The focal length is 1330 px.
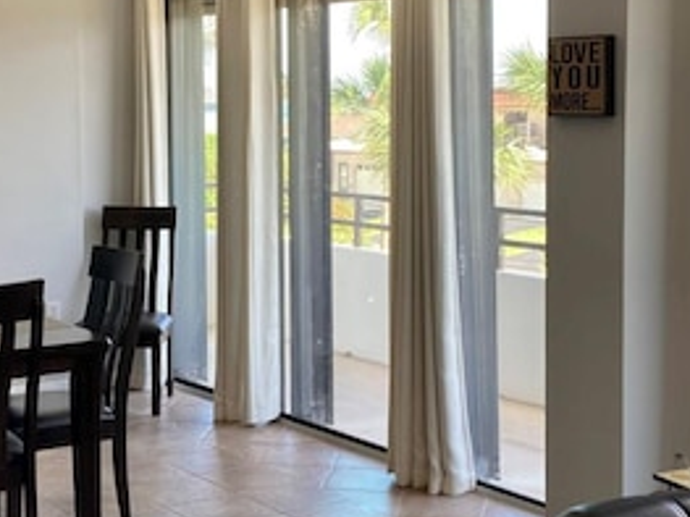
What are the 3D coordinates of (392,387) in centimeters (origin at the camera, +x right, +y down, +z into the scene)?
(20, 54, 568)

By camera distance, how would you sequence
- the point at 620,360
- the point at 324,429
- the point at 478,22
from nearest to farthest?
the point at 620,360
the point at 478,22
the point at 324,429

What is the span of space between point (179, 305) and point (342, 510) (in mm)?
2400

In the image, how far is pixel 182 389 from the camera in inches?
293

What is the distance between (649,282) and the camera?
14.4ft

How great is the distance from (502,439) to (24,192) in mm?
2854

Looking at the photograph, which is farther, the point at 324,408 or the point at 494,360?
the point at 324,408

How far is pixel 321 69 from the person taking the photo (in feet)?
20.5

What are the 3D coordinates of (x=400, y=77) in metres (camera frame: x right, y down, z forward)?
(0.23, -0.75, 5.48)

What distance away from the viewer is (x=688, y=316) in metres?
4.49

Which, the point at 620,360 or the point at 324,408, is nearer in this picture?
the point at 620,360

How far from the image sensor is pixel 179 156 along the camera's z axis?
7.28 m

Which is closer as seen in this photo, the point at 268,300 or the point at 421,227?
the point at 421,227

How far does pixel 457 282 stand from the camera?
5.41 metres

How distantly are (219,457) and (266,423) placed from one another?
63cm

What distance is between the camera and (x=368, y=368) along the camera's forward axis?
6.65 m

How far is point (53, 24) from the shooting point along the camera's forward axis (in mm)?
7049

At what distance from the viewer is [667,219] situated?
4.40 m

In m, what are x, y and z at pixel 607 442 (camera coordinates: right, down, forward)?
(0.86, 0.60, 4.42)

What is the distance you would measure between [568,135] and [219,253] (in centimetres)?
276

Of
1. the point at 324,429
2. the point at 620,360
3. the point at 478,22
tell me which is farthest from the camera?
the point at 324,429

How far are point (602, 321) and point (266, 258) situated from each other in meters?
2.52

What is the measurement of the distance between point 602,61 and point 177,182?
3.55 m
